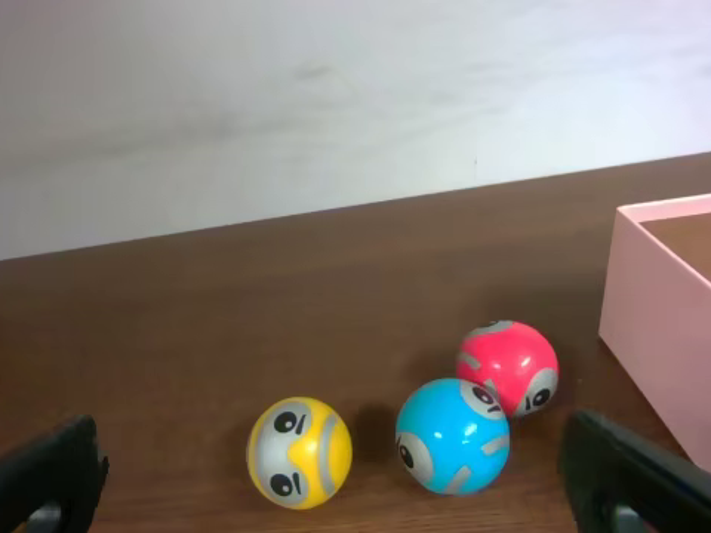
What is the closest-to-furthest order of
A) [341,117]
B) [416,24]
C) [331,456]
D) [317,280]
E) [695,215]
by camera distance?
[331,456] → [695,215] → [317,280] → [416,24] → [341,117]

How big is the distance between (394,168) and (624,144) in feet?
0.93

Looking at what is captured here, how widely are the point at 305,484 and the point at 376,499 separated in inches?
1.85

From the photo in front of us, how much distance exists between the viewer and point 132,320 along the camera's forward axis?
1.532 ft

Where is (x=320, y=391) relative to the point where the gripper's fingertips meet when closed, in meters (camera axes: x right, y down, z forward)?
(-0.020, 0.056, 0.248)

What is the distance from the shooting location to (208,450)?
0.31 metres

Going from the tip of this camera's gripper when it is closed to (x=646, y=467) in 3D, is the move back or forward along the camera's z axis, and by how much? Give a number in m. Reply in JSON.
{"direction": "back", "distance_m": 0.023}

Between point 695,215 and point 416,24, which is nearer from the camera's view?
point 695,215

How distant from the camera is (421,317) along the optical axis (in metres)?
0.40

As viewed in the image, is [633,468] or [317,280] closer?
[633,468]

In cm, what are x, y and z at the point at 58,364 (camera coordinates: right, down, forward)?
(-26.6, 8.8, 41.7)

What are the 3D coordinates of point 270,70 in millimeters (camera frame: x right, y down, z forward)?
(-98, -225, 547)

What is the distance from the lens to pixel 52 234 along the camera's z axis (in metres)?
0.65

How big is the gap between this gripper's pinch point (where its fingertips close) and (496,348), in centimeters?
20.5

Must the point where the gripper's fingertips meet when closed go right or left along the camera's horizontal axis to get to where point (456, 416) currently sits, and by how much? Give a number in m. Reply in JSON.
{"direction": "right", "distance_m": 0.054}

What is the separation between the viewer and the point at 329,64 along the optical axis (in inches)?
21.49

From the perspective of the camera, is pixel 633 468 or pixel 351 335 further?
pixel 351 335

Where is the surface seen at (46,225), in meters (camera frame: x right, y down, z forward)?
(-0.425, -0.056, 0.641)

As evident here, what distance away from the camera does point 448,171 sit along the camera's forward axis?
61.5 cm

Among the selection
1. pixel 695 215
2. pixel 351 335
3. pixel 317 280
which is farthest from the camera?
pixel 317 280

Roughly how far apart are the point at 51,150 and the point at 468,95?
20.45 inches

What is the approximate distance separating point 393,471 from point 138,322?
0.30 meters

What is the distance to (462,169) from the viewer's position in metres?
0.61

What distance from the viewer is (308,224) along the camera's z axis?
1.984ft

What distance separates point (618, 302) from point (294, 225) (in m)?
0.39

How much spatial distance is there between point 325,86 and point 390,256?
21.9 cm

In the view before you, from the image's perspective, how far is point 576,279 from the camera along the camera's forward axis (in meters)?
0.42
